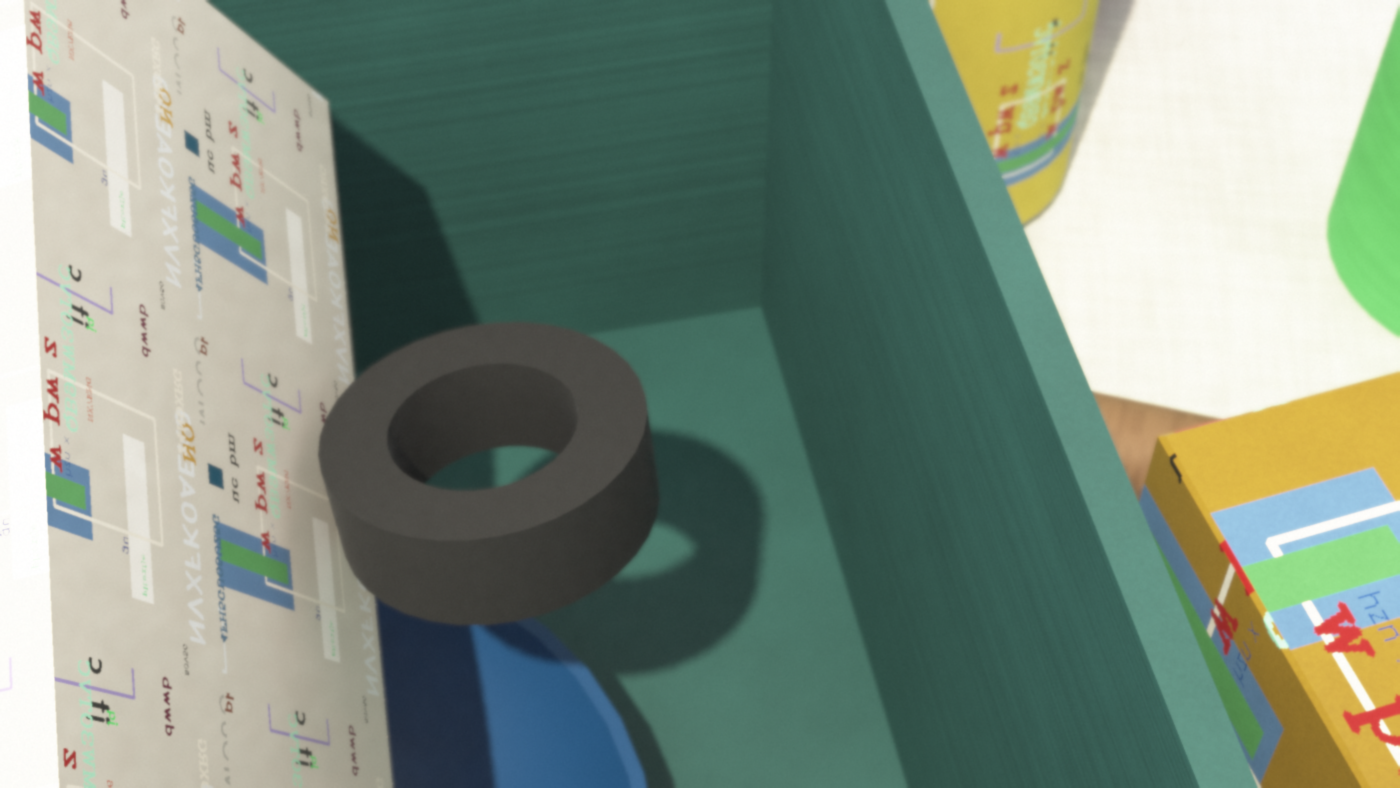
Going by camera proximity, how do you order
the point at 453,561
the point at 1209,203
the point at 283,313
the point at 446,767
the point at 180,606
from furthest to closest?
the point at 1209,203 > the point at 446,767 > the point at 283,313 > the point at 453,561 > the point at 180,606

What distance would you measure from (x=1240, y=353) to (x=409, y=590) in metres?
0.270

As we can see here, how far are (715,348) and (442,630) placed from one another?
117mm

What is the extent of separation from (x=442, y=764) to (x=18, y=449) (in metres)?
0.186

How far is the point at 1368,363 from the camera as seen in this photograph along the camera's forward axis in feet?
1.758

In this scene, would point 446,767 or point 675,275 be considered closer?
point 446,767

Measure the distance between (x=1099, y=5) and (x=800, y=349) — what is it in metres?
0.183

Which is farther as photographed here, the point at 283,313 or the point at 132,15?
the point at 283,313

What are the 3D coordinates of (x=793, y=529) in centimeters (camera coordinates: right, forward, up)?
(2.2, 50.0, -3.2)

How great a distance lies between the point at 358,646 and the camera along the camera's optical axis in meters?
0.362

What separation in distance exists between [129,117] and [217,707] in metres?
0.091

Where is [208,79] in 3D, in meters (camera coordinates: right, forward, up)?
(-0.082, 0.357, 0.053)

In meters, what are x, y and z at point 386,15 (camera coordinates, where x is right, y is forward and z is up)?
(-0.065, 0.444, 0.079)

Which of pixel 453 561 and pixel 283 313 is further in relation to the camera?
pixel 283 313

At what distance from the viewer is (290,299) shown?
14.47 inches

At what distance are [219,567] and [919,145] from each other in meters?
0.134

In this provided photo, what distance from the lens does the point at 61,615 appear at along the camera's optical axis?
27.9 centimetres

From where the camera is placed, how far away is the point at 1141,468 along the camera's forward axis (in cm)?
49.0

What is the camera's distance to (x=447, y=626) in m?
0.453

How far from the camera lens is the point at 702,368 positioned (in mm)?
531

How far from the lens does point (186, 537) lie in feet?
1.034

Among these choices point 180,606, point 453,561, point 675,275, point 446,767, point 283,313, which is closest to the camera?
point 180,606

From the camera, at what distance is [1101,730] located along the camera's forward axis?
0.311 metres
